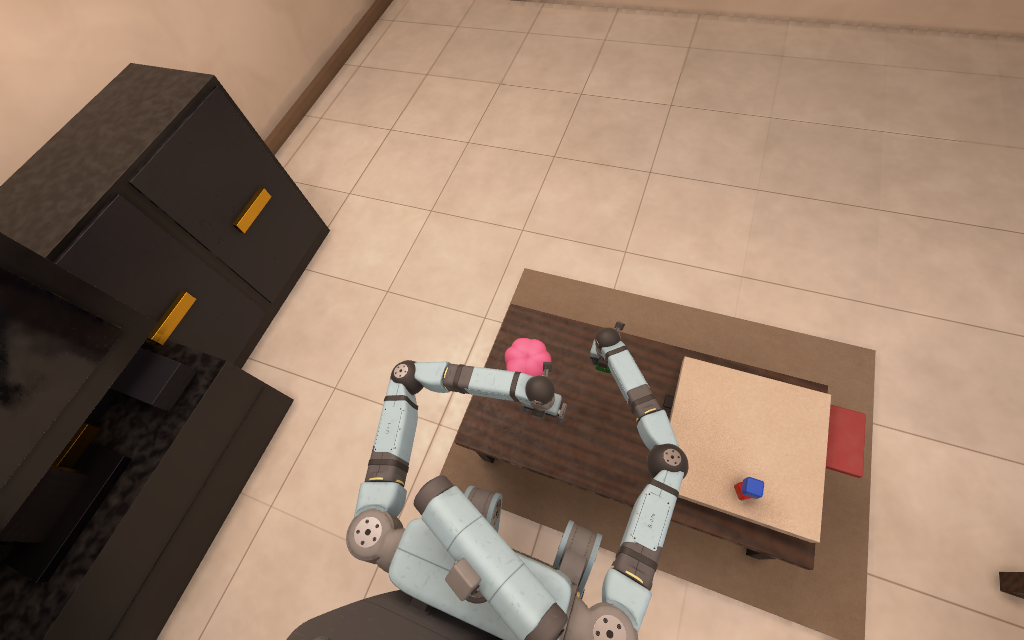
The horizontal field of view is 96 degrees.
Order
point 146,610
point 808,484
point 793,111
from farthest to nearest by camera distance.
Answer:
point 793,111 > point 146,610 > point 808,484

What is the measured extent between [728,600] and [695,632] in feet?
0.57

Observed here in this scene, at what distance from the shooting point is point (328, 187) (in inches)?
121.38

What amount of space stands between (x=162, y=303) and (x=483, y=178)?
181.5cm

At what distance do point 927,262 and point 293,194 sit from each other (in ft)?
10.70

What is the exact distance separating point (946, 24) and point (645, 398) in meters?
3.62

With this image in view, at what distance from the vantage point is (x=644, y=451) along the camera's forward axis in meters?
1.65

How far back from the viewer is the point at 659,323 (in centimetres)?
231.7

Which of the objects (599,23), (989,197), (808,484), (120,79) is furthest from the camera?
(599,23)

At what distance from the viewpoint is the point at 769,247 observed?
244.9 centimetres

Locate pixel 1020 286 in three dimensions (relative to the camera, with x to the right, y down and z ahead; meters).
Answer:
(2.376, -0.157, 2.182)

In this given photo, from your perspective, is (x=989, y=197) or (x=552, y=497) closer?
(x=552, y=497)

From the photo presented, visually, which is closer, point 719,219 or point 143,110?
point 143,110

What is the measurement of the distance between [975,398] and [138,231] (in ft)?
11.52

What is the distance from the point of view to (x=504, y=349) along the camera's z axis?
1898 millimetres

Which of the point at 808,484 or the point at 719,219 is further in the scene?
the point at 719,219

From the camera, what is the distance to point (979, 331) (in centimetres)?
211.1

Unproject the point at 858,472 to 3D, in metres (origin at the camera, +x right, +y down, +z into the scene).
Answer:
(1.116, 0.491, 1.504)

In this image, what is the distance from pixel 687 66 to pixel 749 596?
10.252 ft

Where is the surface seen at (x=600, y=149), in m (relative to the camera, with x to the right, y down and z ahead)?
(0.555, -1.069, 2.927)

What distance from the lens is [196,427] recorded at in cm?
187.9

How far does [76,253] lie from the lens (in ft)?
5.46

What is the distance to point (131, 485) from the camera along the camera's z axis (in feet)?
5.70
